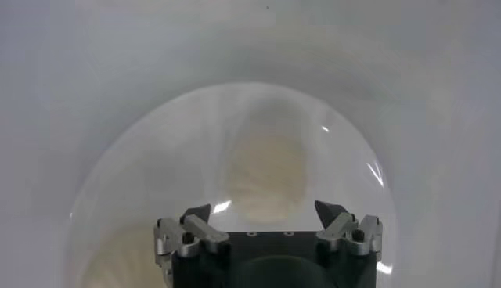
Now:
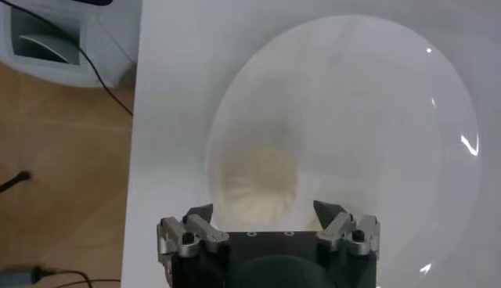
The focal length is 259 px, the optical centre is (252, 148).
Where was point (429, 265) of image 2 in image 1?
out of view
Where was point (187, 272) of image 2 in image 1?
on the gripper
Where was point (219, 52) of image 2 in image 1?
[94, 113]
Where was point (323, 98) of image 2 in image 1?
[224, 165]
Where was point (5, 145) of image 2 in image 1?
out of view
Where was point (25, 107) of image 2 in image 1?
out of view
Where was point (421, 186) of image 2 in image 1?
hidden
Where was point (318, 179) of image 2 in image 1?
hidden
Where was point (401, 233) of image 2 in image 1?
out of view
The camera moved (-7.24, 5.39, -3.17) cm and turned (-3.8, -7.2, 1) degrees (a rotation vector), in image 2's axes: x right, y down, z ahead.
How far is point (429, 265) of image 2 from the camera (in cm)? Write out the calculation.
Same point in image 1: out of view, so can't triangulate
Depth ≈ 32.0 cm
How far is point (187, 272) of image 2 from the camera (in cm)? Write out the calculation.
Same point in image 1: it moves with the camera, so can't triangulate
Depth ≈ 13.2 cm
